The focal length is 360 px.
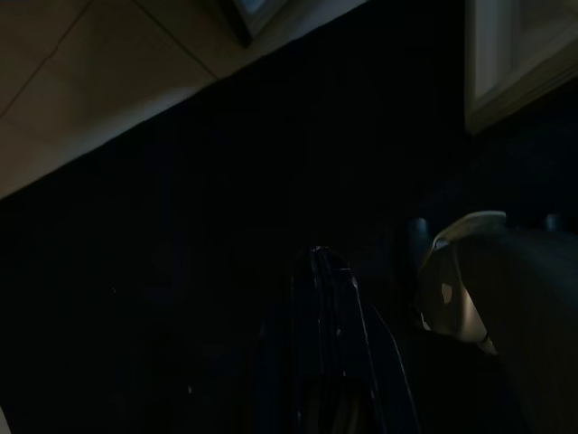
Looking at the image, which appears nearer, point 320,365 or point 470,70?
point 320,365

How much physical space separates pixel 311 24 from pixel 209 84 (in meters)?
0.198

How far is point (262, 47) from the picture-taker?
0.599 m

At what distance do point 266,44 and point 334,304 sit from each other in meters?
0.608

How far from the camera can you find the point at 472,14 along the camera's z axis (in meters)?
0.519

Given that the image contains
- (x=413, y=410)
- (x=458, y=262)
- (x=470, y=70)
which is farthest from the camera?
(x=470, y=70)

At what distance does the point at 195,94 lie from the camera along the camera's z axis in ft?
2.076

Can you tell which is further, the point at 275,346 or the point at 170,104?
the point at 170,104

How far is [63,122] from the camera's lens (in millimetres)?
743

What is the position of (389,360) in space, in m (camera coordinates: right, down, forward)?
(0.018, 0.027, 0.068)

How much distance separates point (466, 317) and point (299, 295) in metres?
0.237

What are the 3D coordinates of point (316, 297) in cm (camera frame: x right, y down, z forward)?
(0.5, 1.7, 8.1)

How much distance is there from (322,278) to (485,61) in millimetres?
564

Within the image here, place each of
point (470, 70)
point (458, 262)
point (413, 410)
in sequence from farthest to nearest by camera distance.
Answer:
point (470, 70)
point (458, 262)
point (413, 410)

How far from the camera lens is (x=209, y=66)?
62.3 cm

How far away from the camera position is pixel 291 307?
8.0 cm

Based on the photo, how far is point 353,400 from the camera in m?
0.064

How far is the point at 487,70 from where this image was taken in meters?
0.514

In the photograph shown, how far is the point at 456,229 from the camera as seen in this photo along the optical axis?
1.128ft

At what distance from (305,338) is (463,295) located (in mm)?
231

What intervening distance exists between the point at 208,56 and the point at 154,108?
0.142 metres

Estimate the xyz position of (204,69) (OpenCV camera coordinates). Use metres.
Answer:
(-0.156, -0.265, 0.626)
